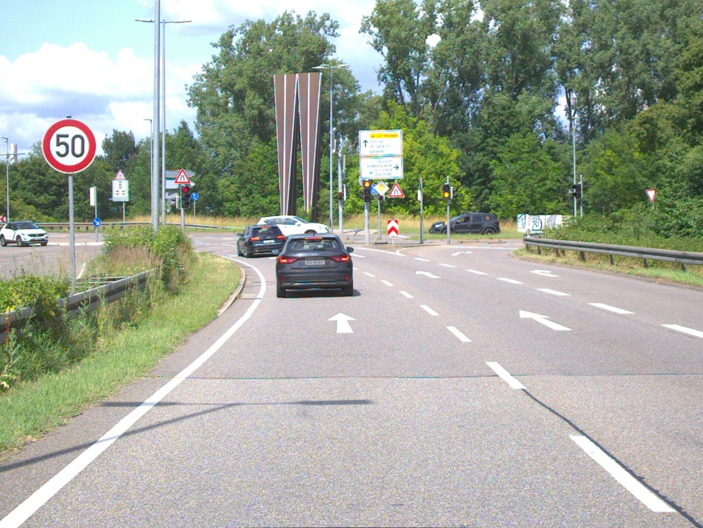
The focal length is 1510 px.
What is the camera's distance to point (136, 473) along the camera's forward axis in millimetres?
9555

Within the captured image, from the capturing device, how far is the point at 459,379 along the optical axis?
1558cm

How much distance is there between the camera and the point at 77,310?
16.9 metres

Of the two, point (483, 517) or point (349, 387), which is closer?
point (483, 517)

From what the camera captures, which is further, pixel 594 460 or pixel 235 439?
pixel 235 439

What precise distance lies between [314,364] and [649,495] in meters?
8.78

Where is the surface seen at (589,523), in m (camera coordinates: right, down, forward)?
(1.25, 1.35, 7.89)

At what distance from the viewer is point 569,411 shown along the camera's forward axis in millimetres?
12819

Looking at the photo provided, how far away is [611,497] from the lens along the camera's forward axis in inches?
340

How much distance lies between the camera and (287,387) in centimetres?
1488

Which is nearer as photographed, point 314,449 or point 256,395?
point 314,449

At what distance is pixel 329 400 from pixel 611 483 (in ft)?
15.7

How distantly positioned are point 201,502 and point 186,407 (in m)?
4.73

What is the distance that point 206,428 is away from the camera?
11.7 metres

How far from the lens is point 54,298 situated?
15735mm

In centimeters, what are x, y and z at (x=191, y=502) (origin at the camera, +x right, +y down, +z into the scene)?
(-91, 134, 855)

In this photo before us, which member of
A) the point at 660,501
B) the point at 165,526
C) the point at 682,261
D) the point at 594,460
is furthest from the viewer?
the point at 682,261

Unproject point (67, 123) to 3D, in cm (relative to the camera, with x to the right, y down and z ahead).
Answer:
(-386, -189, 2047)

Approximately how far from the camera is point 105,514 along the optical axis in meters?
8.10

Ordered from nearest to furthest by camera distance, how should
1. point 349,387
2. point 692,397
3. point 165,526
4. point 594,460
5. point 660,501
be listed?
point 165,526 < point 660,501 < point 594,460 < point 692,397 < point 349,387

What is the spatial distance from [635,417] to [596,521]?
14.6ft

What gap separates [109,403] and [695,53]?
55785 millimetres

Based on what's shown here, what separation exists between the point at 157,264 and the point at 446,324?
6954 millimetres
